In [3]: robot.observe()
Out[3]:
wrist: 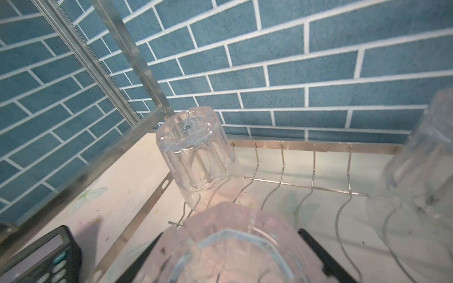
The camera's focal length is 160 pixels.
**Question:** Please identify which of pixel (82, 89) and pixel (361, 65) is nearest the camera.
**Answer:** Pixel (361, 65)

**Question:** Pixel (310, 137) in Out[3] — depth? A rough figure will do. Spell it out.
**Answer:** Twelve inches

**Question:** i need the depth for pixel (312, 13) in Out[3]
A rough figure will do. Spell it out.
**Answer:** Eight inches

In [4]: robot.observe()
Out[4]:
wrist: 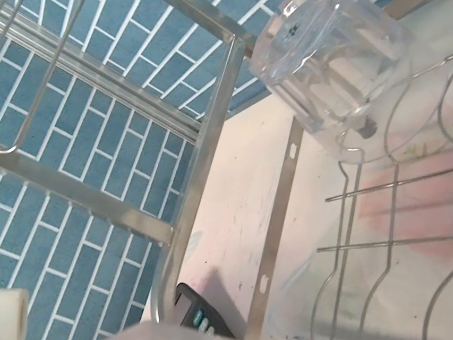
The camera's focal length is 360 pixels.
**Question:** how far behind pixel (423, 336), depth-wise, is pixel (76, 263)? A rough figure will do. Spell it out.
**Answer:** Thirteen inches

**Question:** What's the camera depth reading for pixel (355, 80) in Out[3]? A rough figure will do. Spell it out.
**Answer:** Nine inches

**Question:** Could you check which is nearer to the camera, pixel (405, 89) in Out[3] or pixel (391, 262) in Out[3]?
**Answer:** Pixel (391, 262) in Out[3]

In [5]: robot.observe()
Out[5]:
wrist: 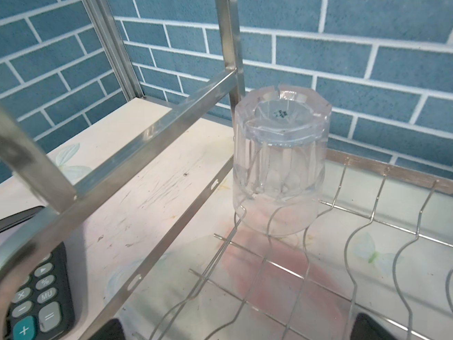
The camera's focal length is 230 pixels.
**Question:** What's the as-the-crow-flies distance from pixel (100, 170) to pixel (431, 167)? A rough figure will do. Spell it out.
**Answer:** Fifteen inches

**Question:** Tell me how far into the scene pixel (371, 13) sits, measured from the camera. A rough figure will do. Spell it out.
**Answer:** Ten inches

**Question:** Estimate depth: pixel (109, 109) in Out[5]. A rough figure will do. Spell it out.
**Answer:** Twenty-two inches

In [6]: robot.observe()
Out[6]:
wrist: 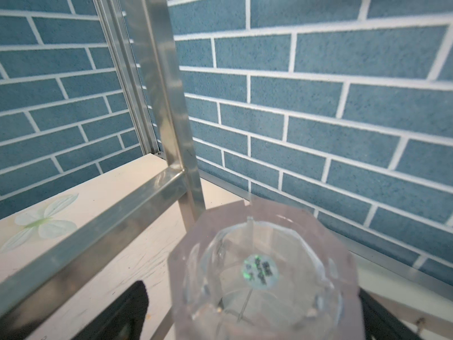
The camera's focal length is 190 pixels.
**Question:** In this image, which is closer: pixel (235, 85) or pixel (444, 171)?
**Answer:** Pixel (444, 171)

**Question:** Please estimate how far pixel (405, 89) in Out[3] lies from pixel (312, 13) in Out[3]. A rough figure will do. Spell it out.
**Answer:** Six inches

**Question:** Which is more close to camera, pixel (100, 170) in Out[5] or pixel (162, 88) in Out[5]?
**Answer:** Pixel (100, 170) in Out[5]

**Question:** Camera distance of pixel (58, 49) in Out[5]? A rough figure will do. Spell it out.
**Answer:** Eighteen inches

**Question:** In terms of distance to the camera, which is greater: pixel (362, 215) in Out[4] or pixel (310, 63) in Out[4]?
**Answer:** Pixel (362, 215) in Out[4]

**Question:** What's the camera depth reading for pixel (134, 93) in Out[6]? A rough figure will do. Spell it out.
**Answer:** Eighteen inches

